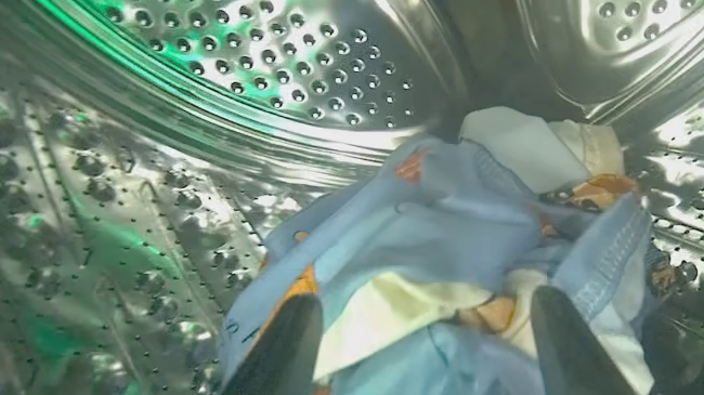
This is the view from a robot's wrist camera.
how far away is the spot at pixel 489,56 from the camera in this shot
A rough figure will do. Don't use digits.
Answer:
thirteen inches
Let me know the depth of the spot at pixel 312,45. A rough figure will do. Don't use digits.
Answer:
fourteen inches
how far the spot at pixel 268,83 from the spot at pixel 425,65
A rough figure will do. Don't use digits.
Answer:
four inches
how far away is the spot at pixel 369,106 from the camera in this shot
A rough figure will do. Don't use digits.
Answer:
fifteen inches
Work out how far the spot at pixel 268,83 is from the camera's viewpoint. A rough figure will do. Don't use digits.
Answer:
fourteen inches
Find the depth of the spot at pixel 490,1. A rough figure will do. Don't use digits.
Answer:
twelve inches
